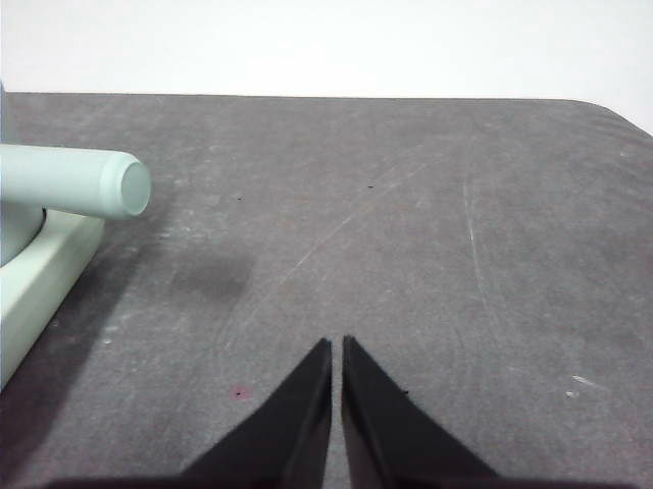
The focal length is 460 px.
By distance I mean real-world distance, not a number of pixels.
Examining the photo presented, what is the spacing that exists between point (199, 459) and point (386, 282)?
0.264 meters

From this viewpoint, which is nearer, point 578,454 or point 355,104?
point 578,454

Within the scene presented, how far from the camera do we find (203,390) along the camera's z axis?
0.249m

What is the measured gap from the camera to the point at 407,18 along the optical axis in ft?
2.067

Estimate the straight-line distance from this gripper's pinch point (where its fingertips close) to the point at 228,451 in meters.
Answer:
0.054

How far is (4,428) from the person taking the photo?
22.5 centimetres

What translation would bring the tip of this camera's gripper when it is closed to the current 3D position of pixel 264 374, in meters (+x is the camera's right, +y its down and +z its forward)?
(-0.040, 0.044, 0.135)

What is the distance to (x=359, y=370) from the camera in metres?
0.100

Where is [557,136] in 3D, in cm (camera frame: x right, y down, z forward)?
(27.8, -13.4, 57.7)

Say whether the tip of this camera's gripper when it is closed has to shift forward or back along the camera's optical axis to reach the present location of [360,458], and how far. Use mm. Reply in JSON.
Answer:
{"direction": "back", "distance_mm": 29}

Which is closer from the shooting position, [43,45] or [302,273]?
[302,273]

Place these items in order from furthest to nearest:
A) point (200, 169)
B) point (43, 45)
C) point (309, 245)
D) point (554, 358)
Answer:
point (43, 45) > point (200, 169) > point (309, 245) > point (554, 358)

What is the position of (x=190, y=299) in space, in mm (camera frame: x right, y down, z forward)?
(-96, 37, 308)

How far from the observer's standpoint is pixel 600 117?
2.122ft

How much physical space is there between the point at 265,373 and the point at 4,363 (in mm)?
125

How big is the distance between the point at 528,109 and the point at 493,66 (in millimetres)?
79

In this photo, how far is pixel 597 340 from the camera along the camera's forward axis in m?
0.287

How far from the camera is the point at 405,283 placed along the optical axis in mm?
328

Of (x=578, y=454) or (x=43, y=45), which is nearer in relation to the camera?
(x=578, y=454)

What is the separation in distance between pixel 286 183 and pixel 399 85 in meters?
0.318

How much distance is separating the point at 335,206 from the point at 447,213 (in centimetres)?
10.1

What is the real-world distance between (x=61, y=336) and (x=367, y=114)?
0.471 meters

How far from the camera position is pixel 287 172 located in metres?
0.470

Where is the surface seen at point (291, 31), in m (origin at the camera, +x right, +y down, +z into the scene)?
(-0.060, -0.292, 0.635)

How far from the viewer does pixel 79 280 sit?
0.319 metres

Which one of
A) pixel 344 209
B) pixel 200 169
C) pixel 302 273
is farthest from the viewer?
pixel 200 169

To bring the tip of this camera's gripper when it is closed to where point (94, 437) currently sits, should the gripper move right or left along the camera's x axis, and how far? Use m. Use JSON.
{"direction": "left", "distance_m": 0.117}
